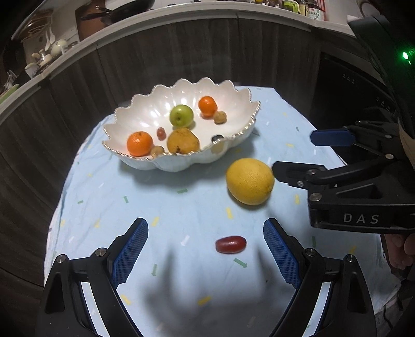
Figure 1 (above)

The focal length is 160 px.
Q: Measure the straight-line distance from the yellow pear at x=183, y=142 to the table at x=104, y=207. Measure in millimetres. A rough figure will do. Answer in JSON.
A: {"result_mm": 162}
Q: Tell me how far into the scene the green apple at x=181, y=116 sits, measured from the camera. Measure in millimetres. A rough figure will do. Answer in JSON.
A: {"result_mm": 280}
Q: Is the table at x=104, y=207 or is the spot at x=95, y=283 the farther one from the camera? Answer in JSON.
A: {"result": "table at x=104, y=207"}
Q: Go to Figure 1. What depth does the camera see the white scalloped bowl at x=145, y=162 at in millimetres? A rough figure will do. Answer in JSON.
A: {"result_mm": 191}
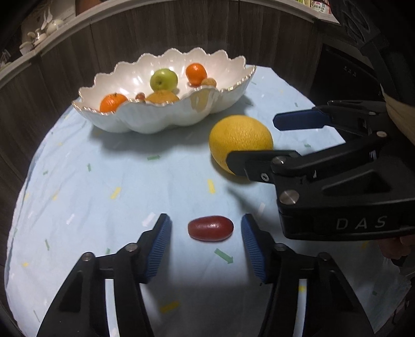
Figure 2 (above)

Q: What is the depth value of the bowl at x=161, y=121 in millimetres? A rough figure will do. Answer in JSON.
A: {"result_mm": 150}
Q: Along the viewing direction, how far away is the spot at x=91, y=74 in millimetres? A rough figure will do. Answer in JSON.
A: {"result_mm": 471}
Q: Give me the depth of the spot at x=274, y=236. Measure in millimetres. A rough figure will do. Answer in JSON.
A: {"result_mm": 117}
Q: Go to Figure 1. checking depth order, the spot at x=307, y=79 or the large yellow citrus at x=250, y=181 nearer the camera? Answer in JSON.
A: {"result": "large yellow citrus at x=250, y=181"}
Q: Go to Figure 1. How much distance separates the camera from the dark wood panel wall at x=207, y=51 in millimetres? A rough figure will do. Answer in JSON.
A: {"result_mm": 501}
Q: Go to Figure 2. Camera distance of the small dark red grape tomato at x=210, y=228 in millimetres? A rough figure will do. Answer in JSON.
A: {"result_mm": 109}
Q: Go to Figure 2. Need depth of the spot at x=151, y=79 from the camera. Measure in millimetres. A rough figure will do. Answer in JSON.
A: {"result_mm": 220}
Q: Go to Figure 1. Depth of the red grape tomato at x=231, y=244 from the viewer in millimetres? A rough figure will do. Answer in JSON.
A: {"result_mm": 154}
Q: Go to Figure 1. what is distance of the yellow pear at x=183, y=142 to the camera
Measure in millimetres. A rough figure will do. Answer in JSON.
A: {"result_mm": 227}
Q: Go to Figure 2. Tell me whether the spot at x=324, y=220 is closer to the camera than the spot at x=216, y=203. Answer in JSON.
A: {"result": true}
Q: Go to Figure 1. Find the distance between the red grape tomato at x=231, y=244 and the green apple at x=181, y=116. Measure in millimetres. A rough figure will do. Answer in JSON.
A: {"result_mm": 233}
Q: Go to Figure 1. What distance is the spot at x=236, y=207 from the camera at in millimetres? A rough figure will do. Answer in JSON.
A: {"result_mm": 198}
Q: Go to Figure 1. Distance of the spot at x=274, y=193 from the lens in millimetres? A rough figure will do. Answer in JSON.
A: {"result_mm": 204}
